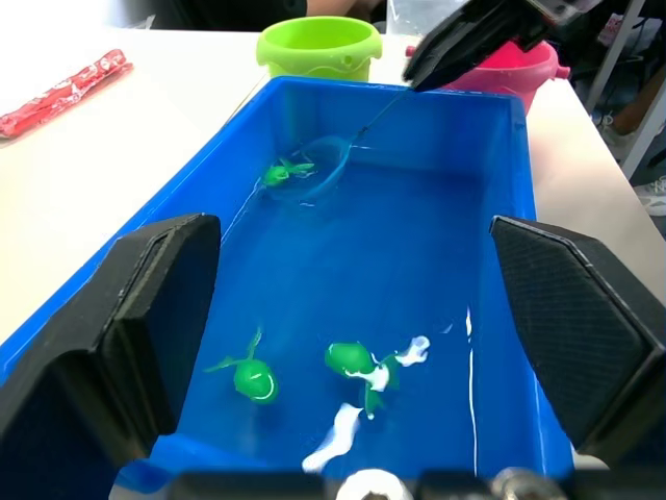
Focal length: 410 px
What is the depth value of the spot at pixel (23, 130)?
approx. 479 mm
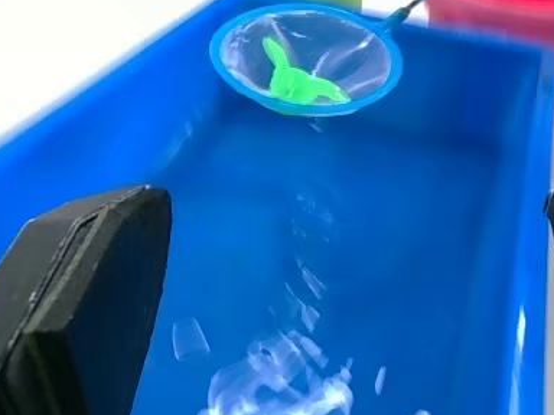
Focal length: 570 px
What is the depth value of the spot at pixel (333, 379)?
approx. 199 mm
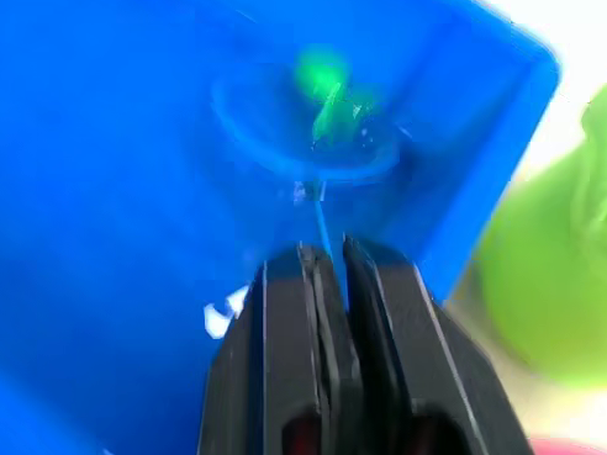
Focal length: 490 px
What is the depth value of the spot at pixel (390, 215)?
approx. 194 mm
